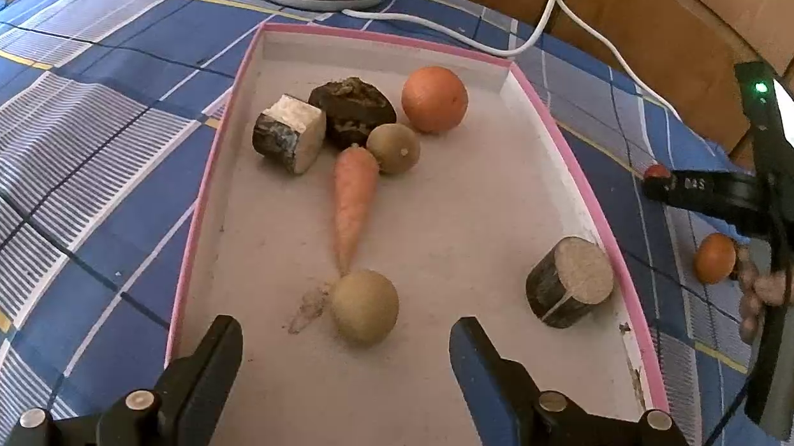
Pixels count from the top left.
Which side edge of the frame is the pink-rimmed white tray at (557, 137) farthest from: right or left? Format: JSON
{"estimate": "left"}
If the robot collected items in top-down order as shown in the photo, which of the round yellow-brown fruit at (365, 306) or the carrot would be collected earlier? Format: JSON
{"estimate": "the carrot"}
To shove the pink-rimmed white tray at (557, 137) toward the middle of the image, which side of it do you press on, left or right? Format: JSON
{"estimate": "right"}
